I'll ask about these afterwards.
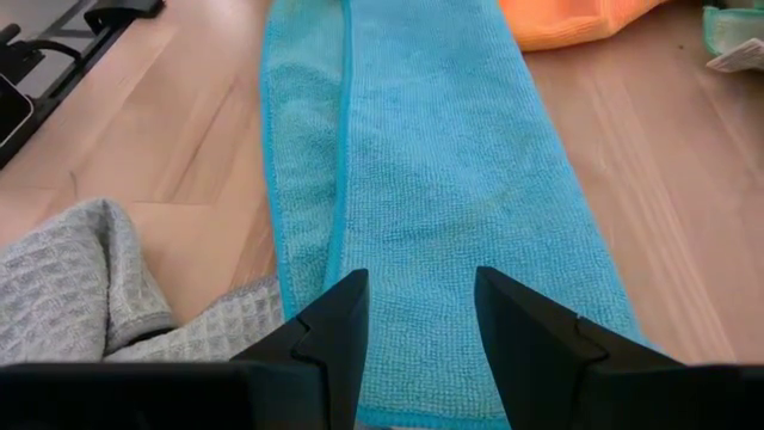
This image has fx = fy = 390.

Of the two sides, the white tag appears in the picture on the right.
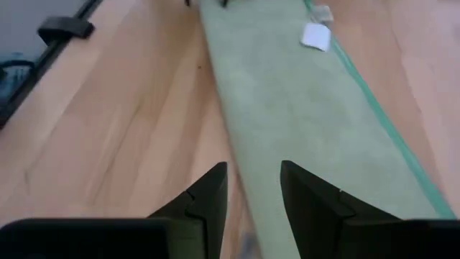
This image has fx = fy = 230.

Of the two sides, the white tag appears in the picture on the right.
